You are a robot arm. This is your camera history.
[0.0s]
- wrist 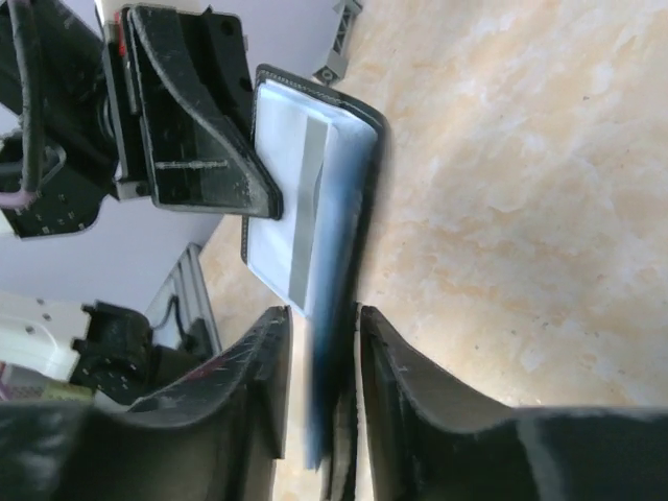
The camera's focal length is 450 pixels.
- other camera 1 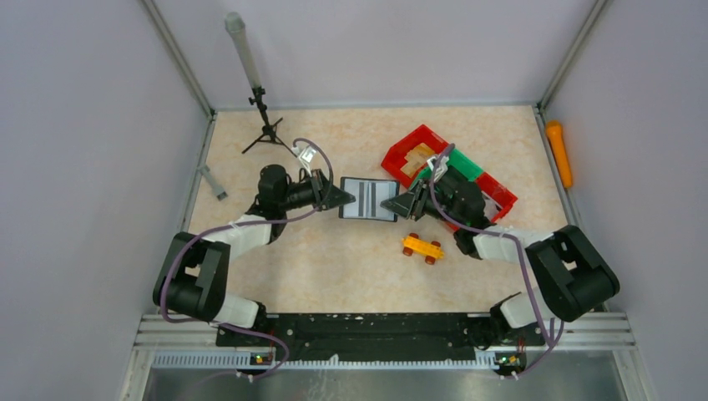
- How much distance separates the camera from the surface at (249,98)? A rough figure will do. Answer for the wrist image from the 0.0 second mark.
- 0.23 m
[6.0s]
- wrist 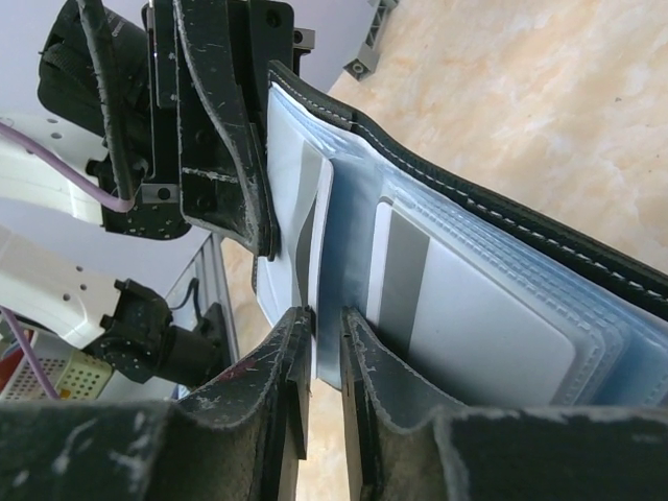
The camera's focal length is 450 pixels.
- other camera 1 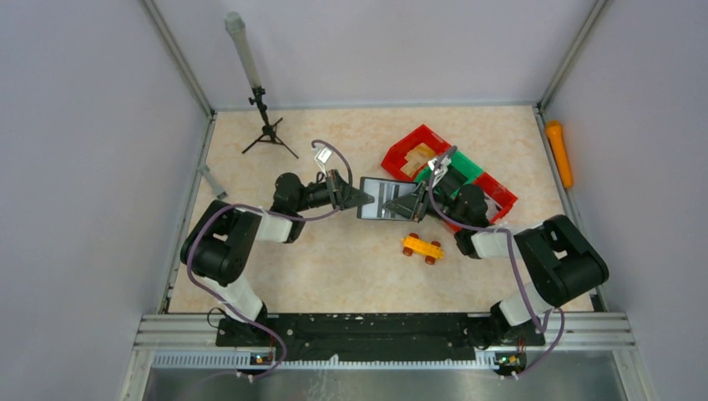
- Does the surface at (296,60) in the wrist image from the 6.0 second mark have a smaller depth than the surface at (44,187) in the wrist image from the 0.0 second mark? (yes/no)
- Yes
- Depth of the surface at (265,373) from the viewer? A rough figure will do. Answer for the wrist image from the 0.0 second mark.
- 0.09 m
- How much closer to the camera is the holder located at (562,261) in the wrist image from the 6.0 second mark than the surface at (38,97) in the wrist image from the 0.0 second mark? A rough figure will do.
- 0.16 m
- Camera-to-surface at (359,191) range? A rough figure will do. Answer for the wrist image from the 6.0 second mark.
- 0.13 m
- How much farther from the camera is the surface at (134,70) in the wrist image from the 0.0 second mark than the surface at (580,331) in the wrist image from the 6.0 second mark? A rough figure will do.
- 0.12 m
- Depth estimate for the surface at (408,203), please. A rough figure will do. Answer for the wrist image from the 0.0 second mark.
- 0.39 m
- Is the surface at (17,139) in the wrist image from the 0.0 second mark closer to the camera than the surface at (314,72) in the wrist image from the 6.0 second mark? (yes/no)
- Yes
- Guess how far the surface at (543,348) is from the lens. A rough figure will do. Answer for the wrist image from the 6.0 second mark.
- 0.10 m
